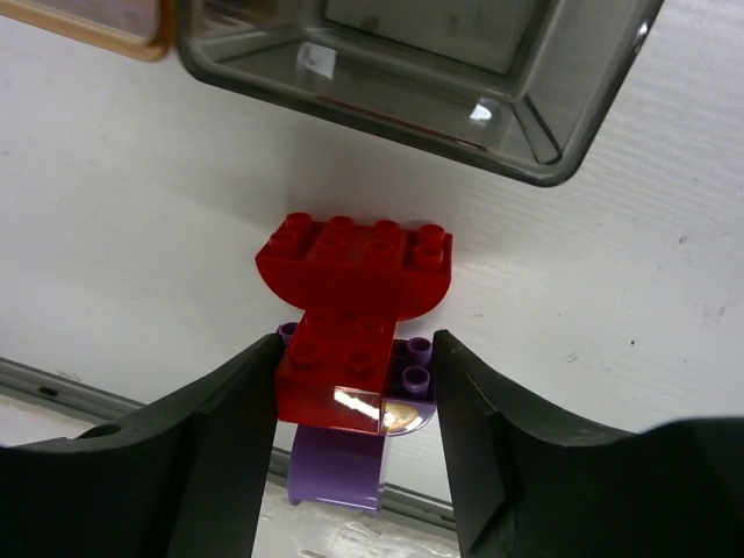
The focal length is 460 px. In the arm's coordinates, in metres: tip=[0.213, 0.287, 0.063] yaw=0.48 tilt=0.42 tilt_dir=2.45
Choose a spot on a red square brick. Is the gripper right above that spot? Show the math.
Red square brick: pixel (331, 355)
Going straight down, the gripper lands at: (358, 341)
Gap right in the picture ≈ -0.004 m
Gap up in the picture ≈ 0.007 m, ignoring height (the point only appears below the landing spot because of the viewpoint)
Picture right, in the arm's axes = (cos(yaw), sin(yaw)) = (cos(0.48), sin(0.48)) = (0.887, 0.462)
Picture up, in the arm's axes = (-sin(yaw), cos(yaw)) = (-0.462, 0.887)
Move = gap right × picture right + gap up × picture up = -0.004 × (0.887, 0.462) + 0.007 × (-0.462, 0.887) = (-0.007, 0.004) m
New position = tip + move = (0.213, 0.287) + (-0.007, 0.004) = (0.206, 0.291) m
Distance to move = √((-0.007)² + 0.004²) = 0.008 m
Lined up (within 0.02 m)? 0.008 < 0.02, so yes
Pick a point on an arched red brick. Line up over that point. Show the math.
Arched red brick: pixel (355, 262)
Going straight down, the gripper lands at: (358, 341)
Gap right in the picture ≈ -0.002 m
Gap up in the picture ≈ 0.026 m
Picture right, in the arm's axes = (cos(yaw), sin(yaw)) = (cos(0.48), sin(0.48)) = (0.887, 0.462)
Picture up, in the arm's axes = (-sin(yaw), cos(yaw)) = (-0.462, 0.887)
Move = gap right × picture right + gap up × picture up = -0.002 × (0.887, 0.462) + 0.026 × (-0.462, 0.887) = (-0.014, 0.022) m
New position = tip + move = (0.213, 0.287) + (-0.014, 0.022) = (0.199, 0.309) m
Distance to move = √((-0.014)² + 0.022²) = 0.026 m
Already lined up (within 0.02 m)? 0.026 ≥ 0.02, so no
